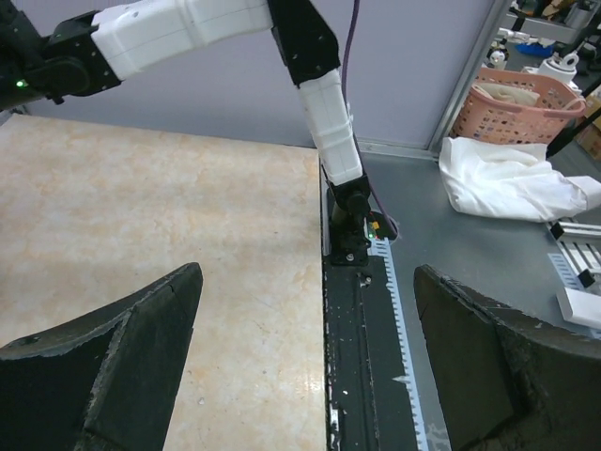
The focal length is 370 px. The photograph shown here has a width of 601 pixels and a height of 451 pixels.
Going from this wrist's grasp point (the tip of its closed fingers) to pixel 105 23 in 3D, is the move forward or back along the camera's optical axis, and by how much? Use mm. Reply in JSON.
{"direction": "forward", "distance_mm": 212}

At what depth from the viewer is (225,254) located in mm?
643

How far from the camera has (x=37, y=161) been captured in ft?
2.410

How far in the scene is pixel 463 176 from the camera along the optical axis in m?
0.848

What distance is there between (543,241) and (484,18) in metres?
0.476

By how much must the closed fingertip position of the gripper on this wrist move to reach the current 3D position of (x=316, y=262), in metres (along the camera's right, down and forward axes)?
(0.020, 0.046, 0.509)

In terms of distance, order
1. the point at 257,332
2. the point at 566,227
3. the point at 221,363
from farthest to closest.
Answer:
the point at 566,227, the point at 257,332, the point at 221,363

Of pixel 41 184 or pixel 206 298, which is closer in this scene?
pixel 206 298

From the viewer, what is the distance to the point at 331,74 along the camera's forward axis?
440mm

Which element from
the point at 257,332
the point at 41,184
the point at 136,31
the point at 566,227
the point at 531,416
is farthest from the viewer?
the point at 566,227

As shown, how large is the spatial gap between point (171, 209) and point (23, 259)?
243mm

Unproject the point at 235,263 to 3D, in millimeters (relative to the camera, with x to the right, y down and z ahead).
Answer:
(-121, 65, 633)

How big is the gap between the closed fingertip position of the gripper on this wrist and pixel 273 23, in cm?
32.9

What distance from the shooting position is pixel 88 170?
73.6 centimetres

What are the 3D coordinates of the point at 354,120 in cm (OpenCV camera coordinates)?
(12.1, -25.9, 90.4)

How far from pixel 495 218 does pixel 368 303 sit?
0.398m

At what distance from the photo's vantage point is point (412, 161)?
0.913m

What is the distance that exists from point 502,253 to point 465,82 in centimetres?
38.5

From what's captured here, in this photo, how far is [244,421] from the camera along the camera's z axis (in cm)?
46.8

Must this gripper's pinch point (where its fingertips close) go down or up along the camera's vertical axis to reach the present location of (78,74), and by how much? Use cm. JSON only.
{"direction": "up", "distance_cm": 17.4}

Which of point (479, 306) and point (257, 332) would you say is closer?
point (479, 306)

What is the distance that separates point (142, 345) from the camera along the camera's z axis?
3.84 inches

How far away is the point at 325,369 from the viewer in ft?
1.741

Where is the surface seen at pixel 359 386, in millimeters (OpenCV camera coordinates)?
(76, 227, 516)

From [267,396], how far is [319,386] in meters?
0.074

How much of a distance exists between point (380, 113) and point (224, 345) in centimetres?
64.3

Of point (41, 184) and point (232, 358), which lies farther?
point (41, 184)
